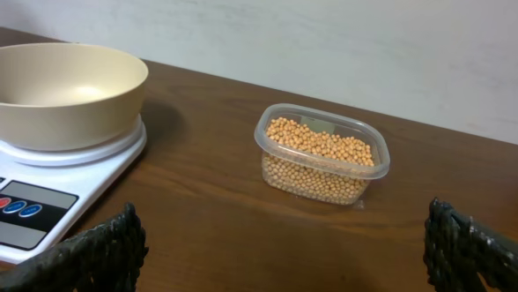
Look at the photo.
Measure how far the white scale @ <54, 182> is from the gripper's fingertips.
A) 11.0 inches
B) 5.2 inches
A
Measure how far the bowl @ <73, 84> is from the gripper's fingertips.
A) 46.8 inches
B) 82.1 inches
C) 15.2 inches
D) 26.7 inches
C
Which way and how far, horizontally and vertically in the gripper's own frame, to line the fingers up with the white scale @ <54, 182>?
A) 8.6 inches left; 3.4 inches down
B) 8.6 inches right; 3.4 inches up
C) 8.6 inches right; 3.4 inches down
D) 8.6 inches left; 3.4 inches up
A
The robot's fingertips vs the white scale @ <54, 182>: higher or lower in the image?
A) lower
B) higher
A
